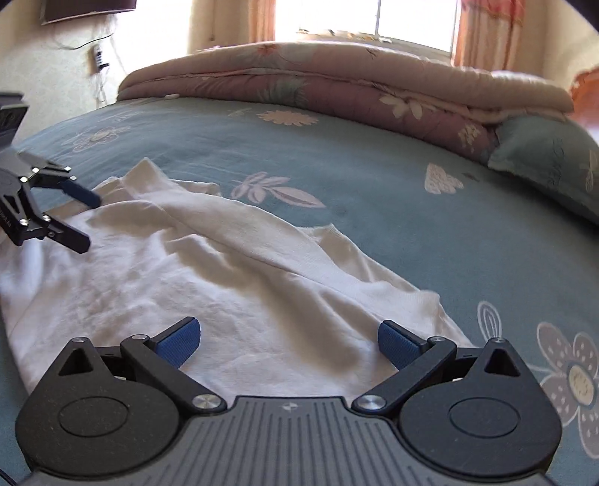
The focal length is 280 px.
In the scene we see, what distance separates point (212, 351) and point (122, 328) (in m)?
0.062

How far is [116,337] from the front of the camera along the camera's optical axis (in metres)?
0.146

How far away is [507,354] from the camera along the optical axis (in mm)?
67

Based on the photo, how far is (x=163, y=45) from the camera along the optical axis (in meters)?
1.544

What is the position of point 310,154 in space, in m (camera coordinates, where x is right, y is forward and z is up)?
(0.032, 0.425, 0.163)

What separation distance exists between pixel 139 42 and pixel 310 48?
1.674 m

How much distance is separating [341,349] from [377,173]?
309 millimetres

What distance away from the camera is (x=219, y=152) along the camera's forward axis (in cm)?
42.3

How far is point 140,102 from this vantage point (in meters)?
0.872

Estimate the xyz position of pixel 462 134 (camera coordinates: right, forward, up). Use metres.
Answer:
(0.412, 0.527, 0.292)

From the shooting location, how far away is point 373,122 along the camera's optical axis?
0.637m

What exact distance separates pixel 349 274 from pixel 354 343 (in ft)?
0.228

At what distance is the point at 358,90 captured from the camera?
2.070 feet

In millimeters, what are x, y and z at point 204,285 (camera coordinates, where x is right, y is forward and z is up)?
(-59, 186, -20)

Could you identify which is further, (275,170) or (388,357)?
(275,170)

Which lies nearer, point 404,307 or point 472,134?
point 404,307

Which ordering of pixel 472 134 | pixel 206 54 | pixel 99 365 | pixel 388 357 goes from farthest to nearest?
pixel 206 54, pixel 472 134, pixel 388 357, pixel 99 365

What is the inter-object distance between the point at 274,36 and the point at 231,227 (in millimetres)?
2470

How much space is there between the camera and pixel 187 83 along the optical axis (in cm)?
86.9

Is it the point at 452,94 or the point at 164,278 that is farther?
the point at 452,94

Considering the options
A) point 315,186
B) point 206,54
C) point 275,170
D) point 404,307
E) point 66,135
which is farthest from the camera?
point 206,54

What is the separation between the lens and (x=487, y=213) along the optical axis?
32.7 centimetres

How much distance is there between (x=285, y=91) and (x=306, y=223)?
2.068 feet
